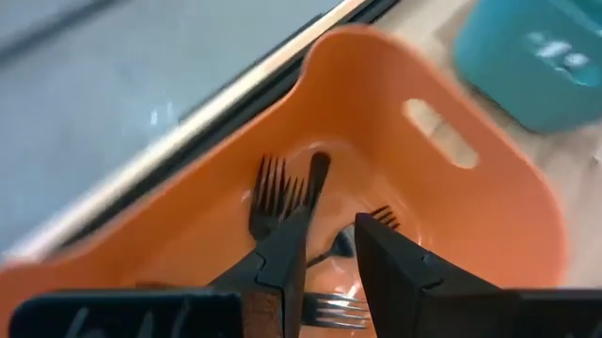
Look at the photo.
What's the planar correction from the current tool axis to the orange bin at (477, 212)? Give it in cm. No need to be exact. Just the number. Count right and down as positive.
(11, 4)
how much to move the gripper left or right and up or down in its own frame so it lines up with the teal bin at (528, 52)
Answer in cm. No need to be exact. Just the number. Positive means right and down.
(18, -6)
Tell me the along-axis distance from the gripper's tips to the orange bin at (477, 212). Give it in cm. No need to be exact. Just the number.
9
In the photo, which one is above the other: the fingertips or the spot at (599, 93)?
the spot at (599, 93)
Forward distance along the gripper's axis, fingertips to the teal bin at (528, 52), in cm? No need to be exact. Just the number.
17
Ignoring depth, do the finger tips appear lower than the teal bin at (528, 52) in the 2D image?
yes
